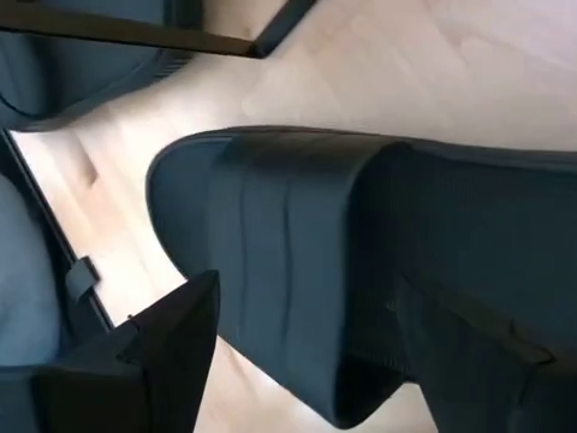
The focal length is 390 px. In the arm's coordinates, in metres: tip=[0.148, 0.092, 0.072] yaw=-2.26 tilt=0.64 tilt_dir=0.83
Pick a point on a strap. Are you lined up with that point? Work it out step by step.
Strap: at (241, 229)
Spot straight below the gripper: (401, 210)
Error right in the picture: about -0.057 m
Error up in the picture: about -0.009 m
Picture right, in the arm's axes = (cos(yaw), sin(yaw)) = (cos(-2.26), sin(-2.26)) = (-0.636, -0.772)
Picture up, in the arm's axes = (-sin(yaw), cos(yaw)) = (0.772, -0.636)
Move = error right * picture right + error up * picture up = -0.057 * (-0.636, -0.772) + (-0.009) * (0.772, -0.636) = (0.029, 0.050) m
Target = tip + move = (0.148, 0.092) + (0.029, 0.050) = (0.177, 0.142) m
Length of the move = sqrt(0.029^2 + 0.050^2) = 0.058 m
Lined up (within 0.02 m)? 0.058 >= 0.02, so no
